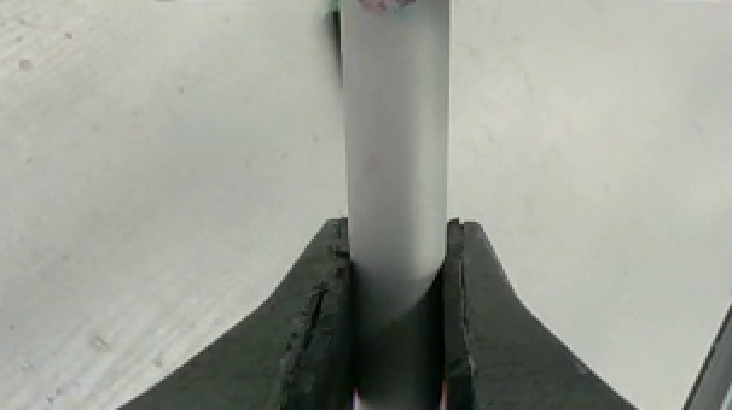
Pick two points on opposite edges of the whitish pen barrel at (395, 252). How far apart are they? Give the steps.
Physical span ~ 1.2 cm
Opposite edges: (351, 252), (445, 252)
Apparent span = 445 - 351 = 94 px
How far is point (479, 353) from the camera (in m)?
0.092
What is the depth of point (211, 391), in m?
0.082
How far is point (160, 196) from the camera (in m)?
0.308
